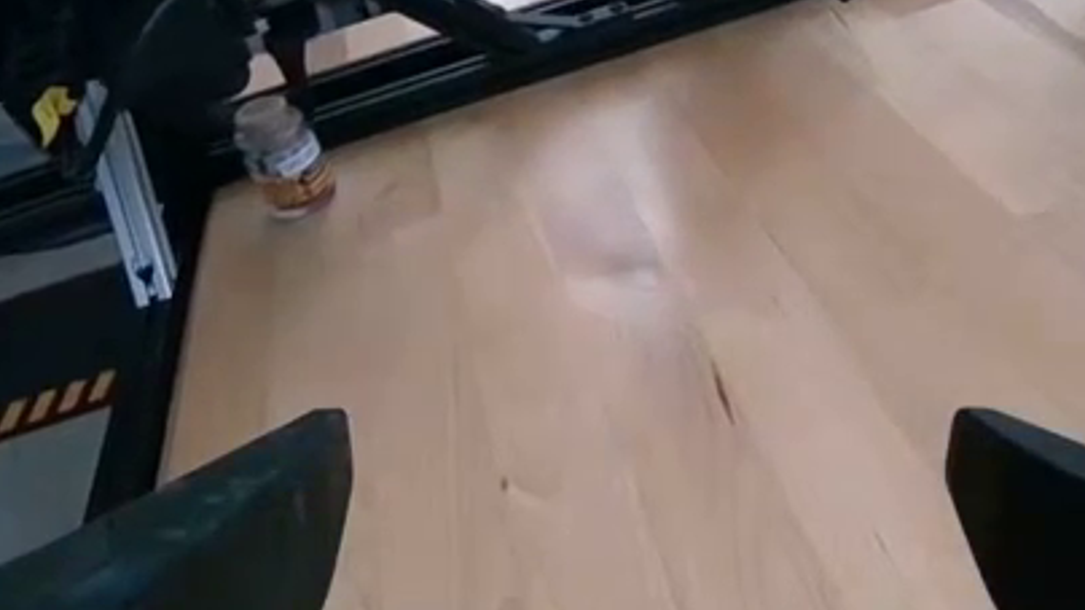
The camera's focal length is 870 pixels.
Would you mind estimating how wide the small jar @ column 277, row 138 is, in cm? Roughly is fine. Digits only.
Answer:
4
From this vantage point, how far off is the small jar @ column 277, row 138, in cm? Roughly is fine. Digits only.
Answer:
47
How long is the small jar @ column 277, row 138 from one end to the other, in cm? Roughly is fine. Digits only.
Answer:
7
